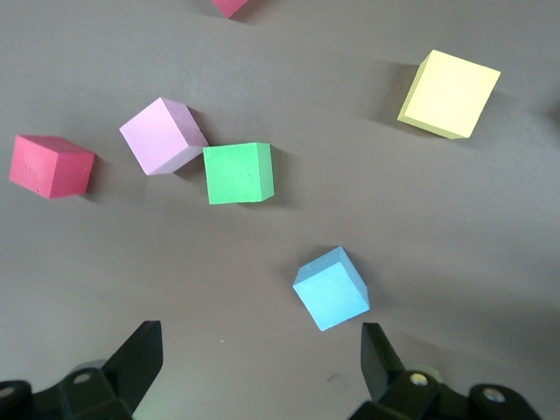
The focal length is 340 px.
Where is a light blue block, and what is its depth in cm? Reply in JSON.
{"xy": [329, 286], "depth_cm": 36.0}
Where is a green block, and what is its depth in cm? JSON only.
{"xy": [238, 168], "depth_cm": 35.5}
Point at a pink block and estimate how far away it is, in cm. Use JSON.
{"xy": [51, 166], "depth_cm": 40.5}
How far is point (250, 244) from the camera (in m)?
0.434
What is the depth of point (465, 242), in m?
0.381
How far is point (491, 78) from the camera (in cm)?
29.3
